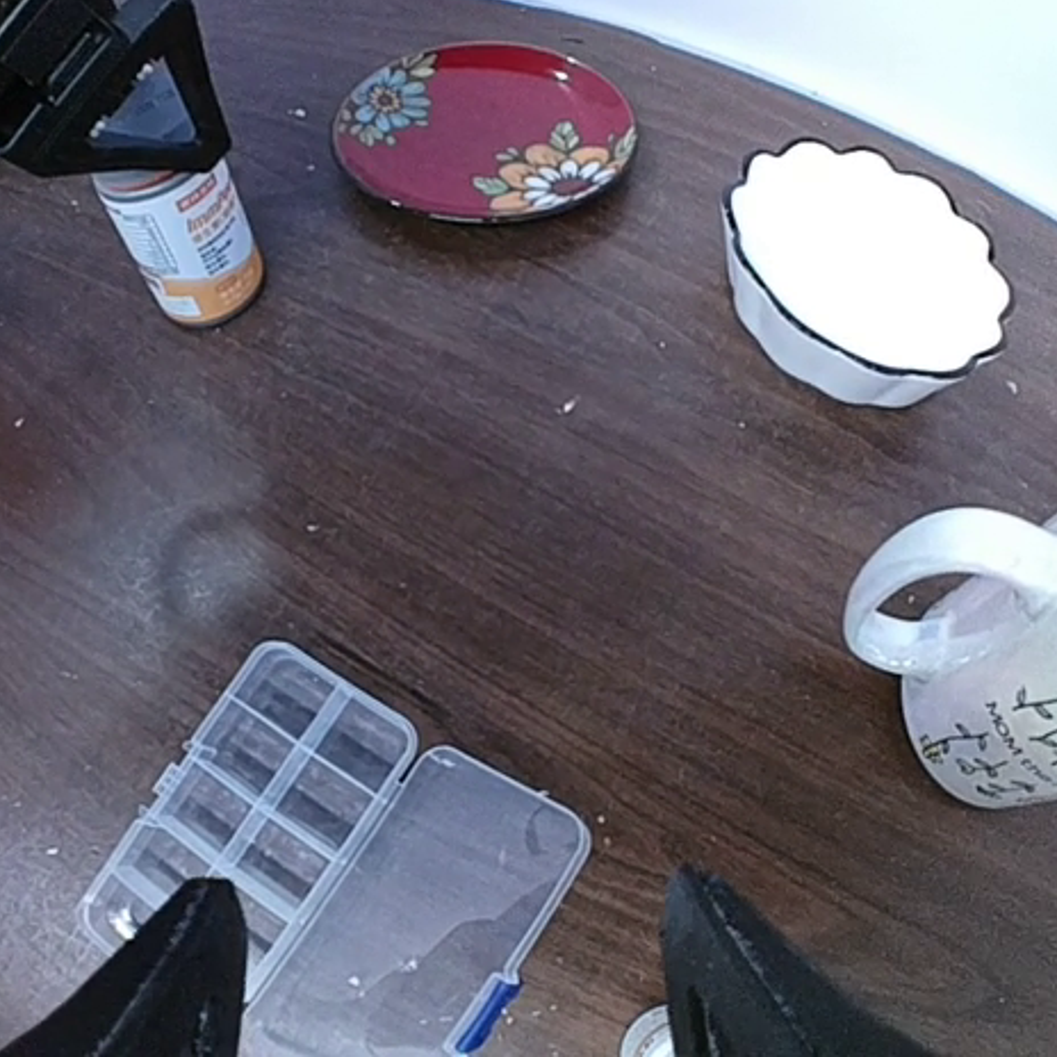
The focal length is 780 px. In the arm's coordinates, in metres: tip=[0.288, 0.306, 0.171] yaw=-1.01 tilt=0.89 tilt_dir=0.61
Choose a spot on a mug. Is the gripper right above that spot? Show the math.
Mug: at (1028, 668)
Spot straight below the gripper: (484, 892)
Gap right in the picture ~ 0.155 m
Gap up in the picture ~ 0.041 m
Picture right, in the arm's axes = (cos(yaw), sin(yaw)) = (cos(-1.01), sin(-1.01)) = (0.532, -0.847)
Picture up, in the arm's axes = (-sin(yaw), cos(yaw)) = (0.847, 0.532)
Move = gap right * picture right + gap up * picture up = 0.155 * (0.532, -0.847) + 0.041 * (0.847, 0.532) = (0.117, -0.109) m
Goal = tip + move = (0.288, 0.306) + (0.117, -0.109) = (0.405, 0.197) m
Length of the move = sqrt(0.117**2 + (-0.109)**2) = 0.160 m
Lined up (within 0.02 m)? 0.160 >= 0.02, so no
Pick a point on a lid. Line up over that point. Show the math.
Lid: at (399, 896)
Spot straight below the gripper: (484, 892)
Gap right in the picture ~ -0.028 m
Gap up in the picture ~ -0.001 m
Picture right, in the arm's axes = (cos(yaw), sin(yaw)) = (cos(-1.01), sin(-1.01)) = (0.532, -0.847)
Picture up, in the arm's axes = (-sin(yaw), cos(yaw)) = (0.847, 0.532)
Move = gap right * picture right + gap up * picture up = -0.028 * (0.532, -0.847) + (-0.001) * (0.847, 0.532) = (-0.016, 0.023) m
Goal = tip + move = (0.288, 0.306) + (-0.016, 0.023) = (0.272, 0.329) m
Length of the move = sqrt((-0.016)**2 + 0.023**2) = 0.028 m
Lined up already (within 0.02 m)? 0.028 >= 0.02, so no
